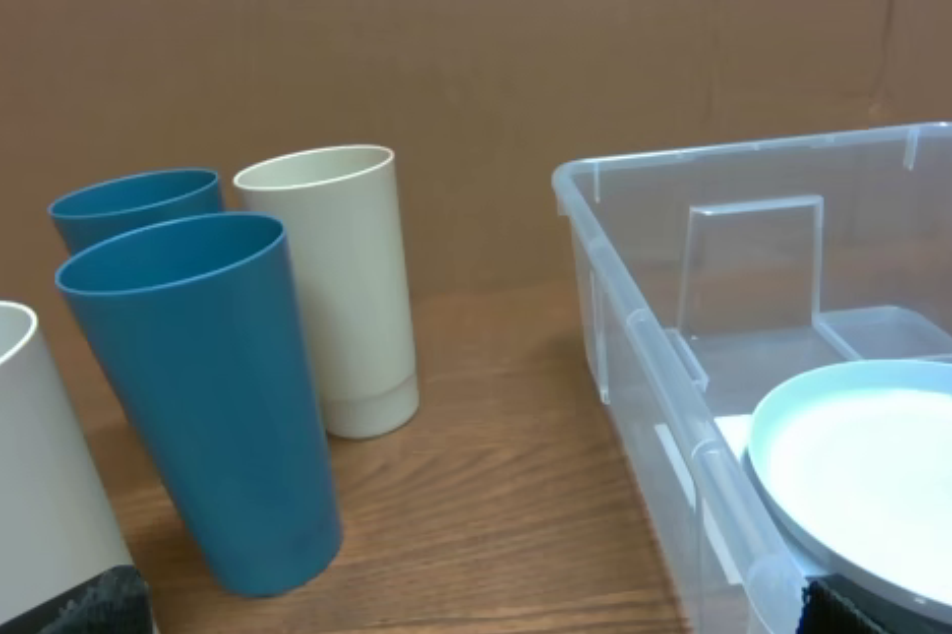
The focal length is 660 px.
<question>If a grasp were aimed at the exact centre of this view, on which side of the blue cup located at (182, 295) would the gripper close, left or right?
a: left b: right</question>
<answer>b: right</answer>
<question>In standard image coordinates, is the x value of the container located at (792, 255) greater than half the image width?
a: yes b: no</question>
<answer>a: yes</answer>
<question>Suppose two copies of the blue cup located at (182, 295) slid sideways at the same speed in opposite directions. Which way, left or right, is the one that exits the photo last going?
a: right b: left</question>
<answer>a: right</answer>
